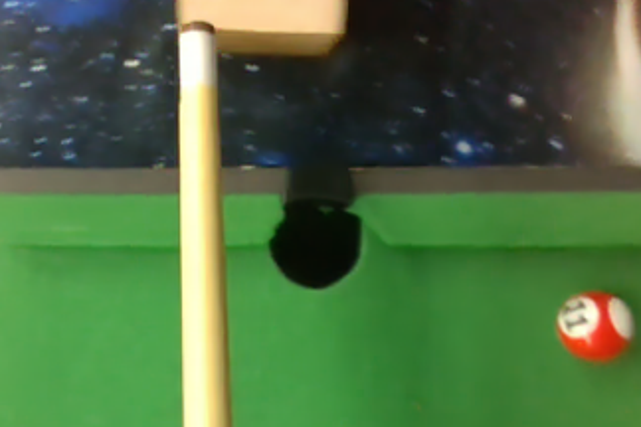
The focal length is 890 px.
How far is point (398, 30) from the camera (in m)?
0.376
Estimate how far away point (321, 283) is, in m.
0.343
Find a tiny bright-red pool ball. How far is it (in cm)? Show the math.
Pixel: (592, 319)
Endpoints: (595, 291), (595, 360)
Apparent span = 360 - 291 = 69 px
Actual span ≈ 2.5 cm
Distance from the camera = focal length · actual span / apparent span = 890 · 2.5 / 69 = 32.2 cm
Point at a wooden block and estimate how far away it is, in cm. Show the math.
Pixel: (272, 10)
Endpoints: (179, 12), (345, 12)
Apparent span = 345 - 179 = 166 px
Actual span ≈ 5.9 cm
Distance from the camera = focal length · actual span / apparent span = 890 · 5.9 / 166 = 31.6 cm
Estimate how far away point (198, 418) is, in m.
0.178
